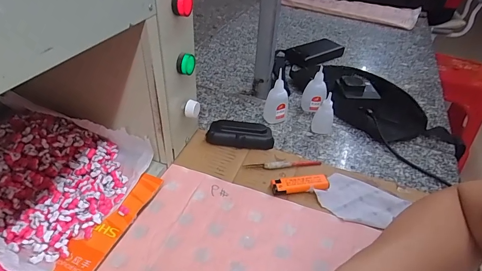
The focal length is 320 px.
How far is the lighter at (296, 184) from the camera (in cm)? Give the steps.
Edges: (271, 187), (328, 181)
Actual size across the view ≈ 8.2 cm
Size in pixels = √((328 − 271)² + (187 − 181)²) = 57 px
Depth = focal length × actual size ÷ size in pixels = 320 × 8.2 ÷ 57 = 46.0 cm
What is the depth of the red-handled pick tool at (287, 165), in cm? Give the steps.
Edges: (246, 167), (317, 161)
Actual size across the view ≈ 10.9 cm
Size in pixels = √((317 − 246)² + (167 − 161)²) = 71 px
Depth = focal length × actual size ÷ size in pixels = 320 × 10.9 ÷ 71 = 49.1 cm
